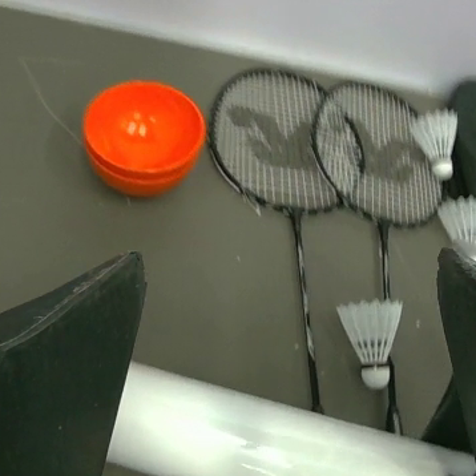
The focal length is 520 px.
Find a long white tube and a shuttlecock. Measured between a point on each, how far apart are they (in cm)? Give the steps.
Long white tube: pixel (255, 452), depth ≈ 31.4 cm
Shuttlecock: pixel (371, 322), depth ≈ 49.1 cm
Difference in the image plane ≈ 10.6 cm
Depth difference = 49.1 − 31.4 = 17.7 cm
Straight-line distance = √(difference in the image plane² + depth difference²) = √(10.6² + 17.7²) = 20.6 cm
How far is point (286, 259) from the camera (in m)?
0.554
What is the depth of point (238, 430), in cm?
32.0
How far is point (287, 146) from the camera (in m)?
0.644
